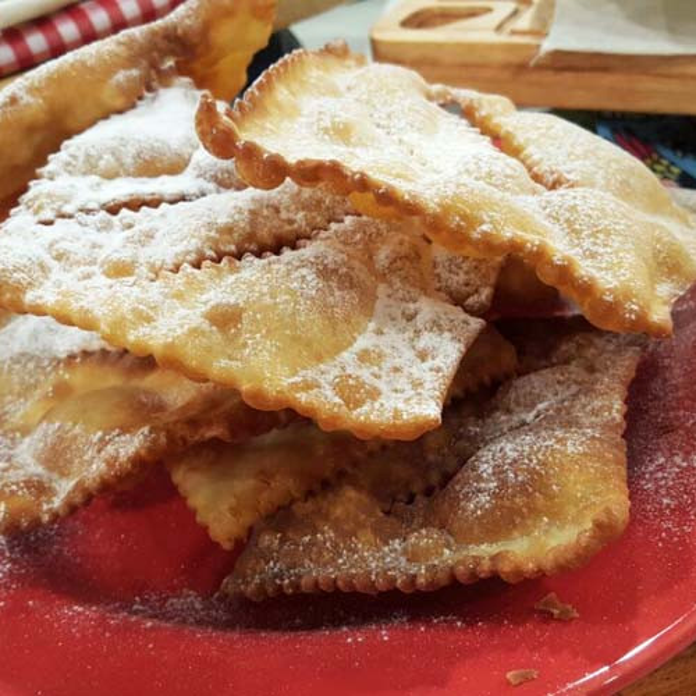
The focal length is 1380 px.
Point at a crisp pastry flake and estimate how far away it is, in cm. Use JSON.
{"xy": [486, 497], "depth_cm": 33.2}
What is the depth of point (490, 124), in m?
0.410
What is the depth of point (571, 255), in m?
0.339
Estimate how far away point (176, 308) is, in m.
0.329
